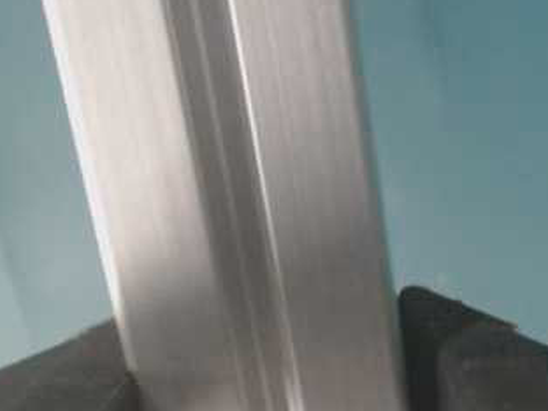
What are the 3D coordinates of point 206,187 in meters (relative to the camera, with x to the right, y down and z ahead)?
(-0.007, -0.002, 0.122)

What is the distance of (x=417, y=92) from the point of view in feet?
1.580

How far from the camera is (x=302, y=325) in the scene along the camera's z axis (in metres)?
0.127

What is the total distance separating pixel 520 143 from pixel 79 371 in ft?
1.292

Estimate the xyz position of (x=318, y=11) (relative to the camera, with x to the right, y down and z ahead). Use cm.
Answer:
(0.5, -2.0, 11.8)

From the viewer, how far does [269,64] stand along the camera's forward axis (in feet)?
0.394

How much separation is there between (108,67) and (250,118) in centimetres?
1.6

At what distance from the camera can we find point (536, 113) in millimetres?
480

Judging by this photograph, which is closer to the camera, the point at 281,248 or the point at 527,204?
the point at 281,248

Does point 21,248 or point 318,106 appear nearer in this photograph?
point 318,106

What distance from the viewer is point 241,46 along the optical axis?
0.120m

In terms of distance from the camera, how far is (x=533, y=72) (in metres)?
0.475

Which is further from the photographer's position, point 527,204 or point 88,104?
point 527,204

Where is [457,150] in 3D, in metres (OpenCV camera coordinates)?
(0.078, -0.024, 0.488)

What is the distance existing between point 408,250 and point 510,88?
0.272 ft

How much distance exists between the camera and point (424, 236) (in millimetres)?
501

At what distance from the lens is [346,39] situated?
0.119 meters

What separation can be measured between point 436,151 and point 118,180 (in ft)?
1.237

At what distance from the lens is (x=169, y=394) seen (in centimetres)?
12.8
